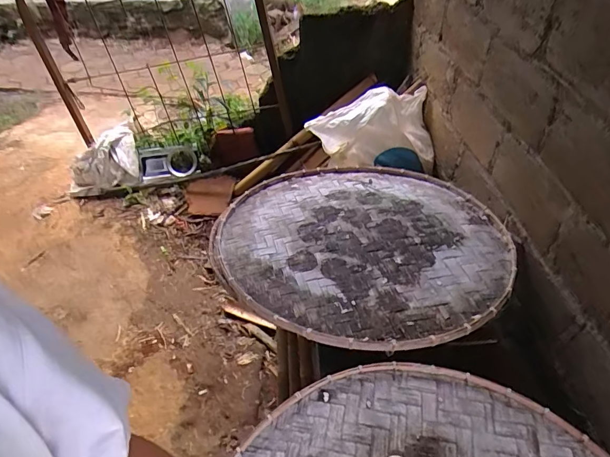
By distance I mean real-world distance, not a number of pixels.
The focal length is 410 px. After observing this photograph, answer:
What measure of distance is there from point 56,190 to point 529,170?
1960 mm

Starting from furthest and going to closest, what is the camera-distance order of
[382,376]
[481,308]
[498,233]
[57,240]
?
[57,240] > [498,233] > [481,308] > [382,376]

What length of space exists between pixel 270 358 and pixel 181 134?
1157mm

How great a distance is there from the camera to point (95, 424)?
26.7 centimetres

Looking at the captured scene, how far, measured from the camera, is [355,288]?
2.903 ft

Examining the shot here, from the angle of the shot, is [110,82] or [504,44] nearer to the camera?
[504,44]

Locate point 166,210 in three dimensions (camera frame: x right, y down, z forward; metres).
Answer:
(-0.642, -0.082, 1.879)

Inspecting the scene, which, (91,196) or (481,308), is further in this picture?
(91,196)

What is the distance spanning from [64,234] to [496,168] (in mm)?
1697

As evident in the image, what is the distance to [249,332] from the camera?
150.1 centimetres

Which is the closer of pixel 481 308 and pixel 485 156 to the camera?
pixel 481 308

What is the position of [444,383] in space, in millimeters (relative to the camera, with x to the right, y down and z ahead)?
(249, 277, 742)

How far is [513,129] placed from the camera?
1044 millimetres

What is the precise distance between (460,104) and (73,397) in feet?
4.308

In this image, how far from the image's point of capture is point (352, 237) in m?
0.995

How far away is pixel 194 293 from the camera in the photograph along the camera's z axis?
1655mm

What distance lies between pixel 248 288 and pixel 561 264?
2.273 ft

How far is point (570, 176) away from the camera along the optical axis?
866 millimetres

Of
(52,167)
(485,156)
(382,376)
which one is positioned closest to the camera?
(382,376)

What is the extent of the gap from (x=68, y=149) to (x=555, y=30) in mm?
2114

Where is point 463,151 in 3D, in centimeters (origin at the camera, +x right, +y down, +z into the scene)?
(49.9, -24.2, 131.1)

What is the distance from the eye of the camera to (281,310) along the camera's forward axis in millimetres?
834

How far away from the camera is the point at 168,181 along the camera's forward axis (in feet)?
6.290
